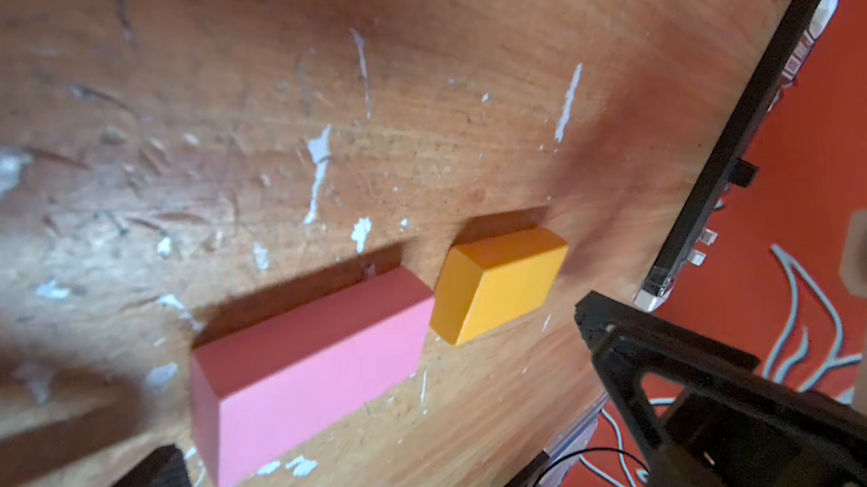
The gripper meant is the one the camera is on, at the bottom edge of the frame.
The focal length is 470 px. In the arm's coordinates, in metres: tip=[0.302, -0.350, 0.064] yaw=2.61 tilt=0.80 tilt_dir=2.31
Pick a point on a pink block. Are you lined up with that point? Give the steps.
Pink block: pixel (310, 371)
Spot straight below the gripper: (336, 380)
Gap right in the picture ≈ -0.005 m
Gap up in the picture ≈ 0.007 m
Picture right, in the arm's axes = (cos(yaw), sin(yaw)) = (cos(2.61), sin(2.61)) = (-0.862, 0.507)
Picture up, in the arm's axes = (-sin(yaw), cos(yaw)) = (-0.507, -0.862)
Move = gap right × picture right + gap up × picture up = -0.005 × (-0.862, 0.507) + 0.007 × (-0.507, -0.862) = (0.001, -0.009) m
Goal = tip + move = (0.302, -0.350) + (0.001, -0.009) = (0.303, -0.359) m
Length of the move = √(0.001² + (-0.009)²) = 0.009 m
Lined up (within 0.02 m)? 0.009 < 0.02, so yes
